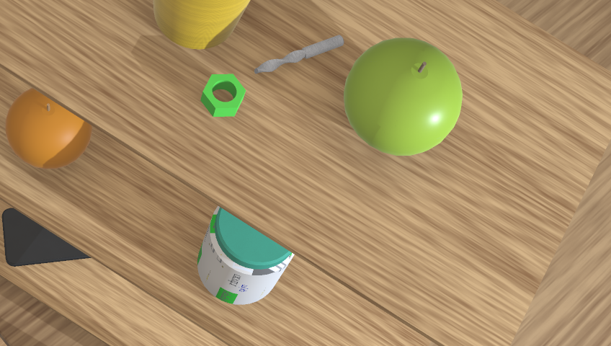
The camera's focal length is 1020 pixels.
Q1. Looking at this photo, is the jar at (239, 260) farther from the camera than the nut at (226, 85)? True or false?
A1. True.

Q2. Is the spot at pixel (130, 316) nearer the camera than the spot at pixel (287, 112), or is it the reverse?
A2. spot at pixel (287, 112)

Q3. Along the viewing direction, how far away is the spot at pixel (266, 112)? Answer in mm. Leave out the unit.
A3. 704

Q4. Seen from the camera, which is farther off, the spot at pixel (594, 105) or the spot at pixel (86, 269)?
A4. spot at pixel (86, 269)

